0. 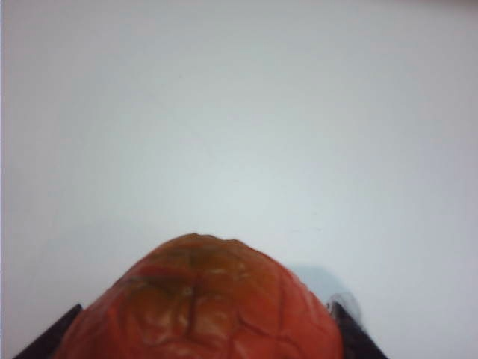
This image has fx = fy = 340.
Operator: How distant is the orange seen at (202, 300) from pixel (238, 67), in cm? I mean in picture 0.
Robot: about 17.4 cm
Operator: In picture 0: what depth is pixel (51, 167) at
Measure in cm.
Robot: about 17.8 cm
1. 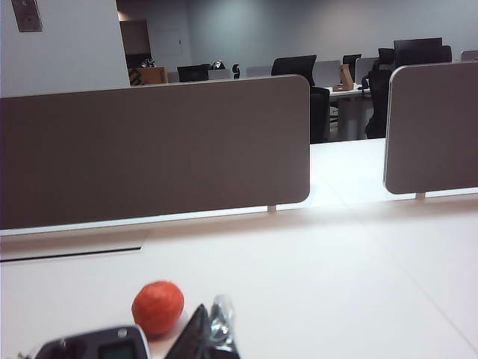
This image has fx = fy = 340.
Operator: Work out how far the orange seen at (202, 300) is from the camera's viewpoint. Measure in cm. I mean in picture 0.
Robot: about 7.1 cm
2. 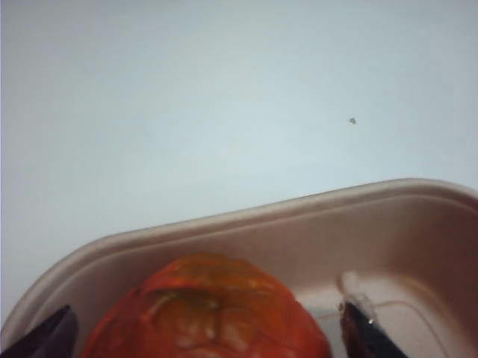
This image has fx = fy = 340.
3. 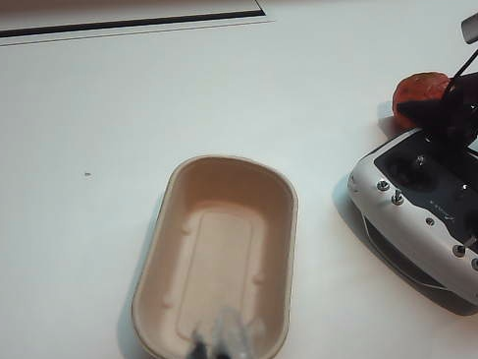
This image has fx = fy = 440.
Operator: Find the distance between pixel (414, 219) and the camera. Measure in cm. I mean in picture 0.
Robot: about 15.9 cm
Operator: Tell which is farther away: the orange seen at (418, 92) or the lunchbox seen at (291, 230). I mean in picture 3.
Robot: the orange
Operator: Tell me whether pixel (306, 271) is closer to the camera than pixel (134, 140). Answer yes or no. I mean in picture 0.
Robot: yes
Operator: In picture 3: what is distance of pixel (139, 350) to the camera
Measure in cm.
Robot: about 34.0 cm
